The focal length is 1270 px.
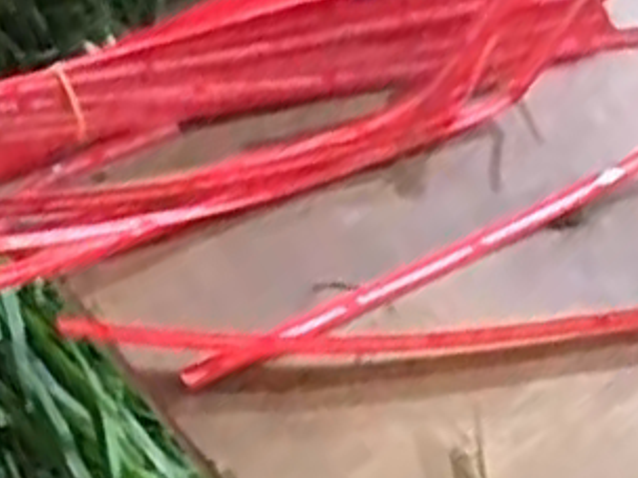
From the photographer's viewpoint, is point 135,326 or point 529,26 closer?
point 135,326

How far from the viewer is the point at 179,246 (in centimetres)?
55.4

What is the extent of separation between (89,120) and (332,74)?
0.414 ft

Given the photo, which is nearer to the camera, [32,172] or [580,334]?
[580,334]

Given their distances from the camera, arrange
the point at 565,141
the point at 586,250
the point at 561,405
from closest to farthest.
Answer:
the point at 561,405
the point at 586,250
the point at 565,141

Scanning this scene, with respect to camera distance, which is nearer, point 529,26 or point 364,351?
point 364,351

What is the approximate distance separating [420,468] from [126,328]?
5.12 inches

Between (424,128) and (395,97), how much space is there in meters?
0.026

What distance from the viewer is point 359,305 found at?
1.734 ft

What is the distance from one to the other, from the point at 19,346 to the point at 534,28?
374 mm

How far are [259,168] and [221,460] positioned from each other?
0.165 meters

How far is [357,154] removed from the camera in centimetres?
61.0

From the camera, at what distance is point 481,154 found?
61.1 centimetres

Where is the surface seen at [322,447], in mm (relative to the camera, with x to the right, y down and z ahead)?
(1, 79, 476)

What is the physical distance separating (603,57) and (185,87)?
0.208 metres

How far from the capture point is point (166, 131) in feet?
1.957

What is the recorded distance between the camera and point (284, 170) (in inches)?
23.39

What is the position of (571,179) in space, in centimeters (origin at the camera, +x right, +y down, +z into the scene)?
(11.5, -2.7, 60.1)

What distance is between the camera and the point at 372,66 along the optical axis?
639 mm

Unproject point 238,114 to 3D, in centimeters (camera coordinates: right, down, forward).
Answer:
(-3.9, -6.0, 61.6)

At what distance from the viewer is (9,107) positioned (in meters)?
0.580

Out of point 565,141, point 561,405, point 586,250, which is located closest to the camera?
point 561,405

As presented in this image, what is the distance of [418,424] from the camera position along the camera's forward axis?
0.484 metres
